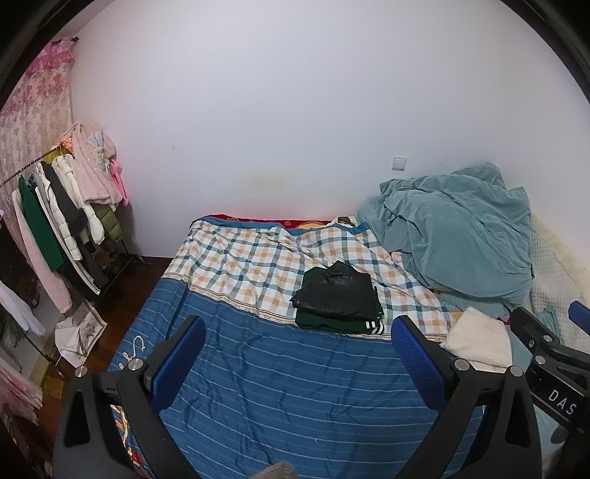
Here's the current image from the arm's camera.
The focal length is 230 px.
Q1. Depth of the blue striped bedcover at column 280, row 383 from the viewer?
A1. 60.2 cm.

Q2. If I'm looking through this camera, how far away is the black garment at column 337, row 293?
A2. 79.1 cm.

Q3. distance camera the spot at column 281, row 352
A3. 69.3 cm.

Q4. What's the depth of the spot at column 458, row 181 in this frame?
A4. 88.4 cm.

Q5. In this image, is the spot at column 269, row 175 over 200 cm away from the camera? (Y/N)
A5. N.

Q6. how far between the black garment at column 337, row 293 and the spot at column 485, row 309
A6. 69.3 cm.

